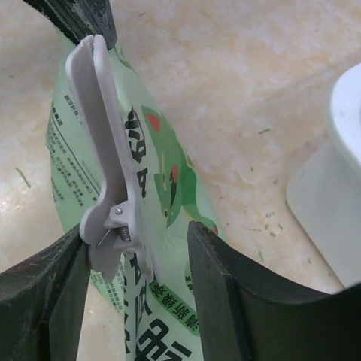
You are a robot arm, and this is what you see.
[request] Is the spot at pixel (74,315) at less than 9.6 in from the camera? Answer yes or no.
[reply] yes
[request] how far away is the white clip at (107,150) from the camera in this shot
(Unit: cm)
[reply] 12.0 cm
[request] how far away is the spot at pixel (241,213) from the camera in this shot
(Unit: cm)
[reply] 33.4 cm
